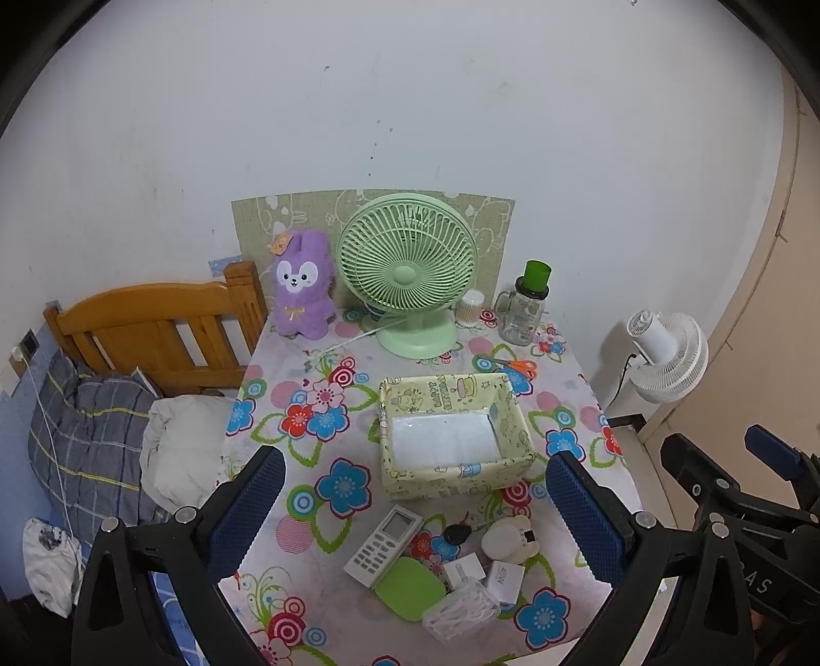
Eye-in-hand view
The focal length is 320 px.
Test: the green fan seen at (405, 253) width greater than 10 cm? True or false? true
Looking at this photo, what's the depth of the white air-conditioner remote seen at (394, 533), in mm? 366
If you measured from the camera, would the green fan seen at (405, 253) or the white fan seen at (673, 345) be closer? green fan
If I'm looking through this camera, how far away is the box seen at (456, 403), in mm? 503
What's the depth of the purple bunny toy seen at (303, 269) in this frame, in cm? 58.2
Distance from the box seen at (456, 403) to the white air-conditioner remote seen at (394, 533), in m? 0.228
